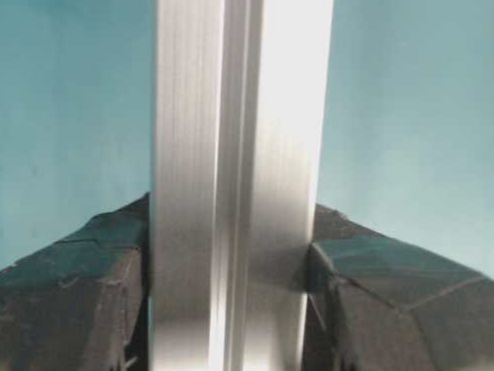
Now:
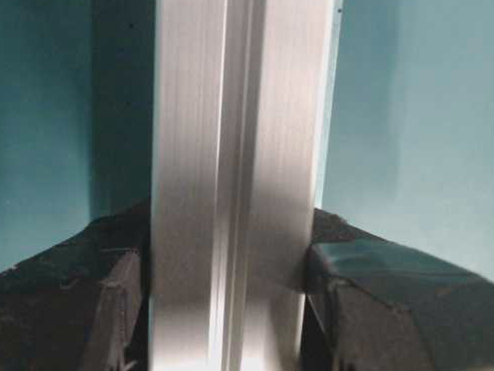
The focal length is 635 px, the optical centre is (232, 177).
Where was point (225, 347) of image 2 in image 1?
moved
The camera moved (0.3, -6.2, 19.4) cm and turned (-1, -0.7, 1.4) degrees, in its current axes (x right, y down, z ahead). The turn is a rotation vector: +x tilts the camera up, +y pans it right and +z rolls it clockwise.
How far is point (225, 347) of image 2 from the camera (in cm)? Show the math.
Match in image 1: it moved, so can't triangulate
Depth ≈ 12.4 cm
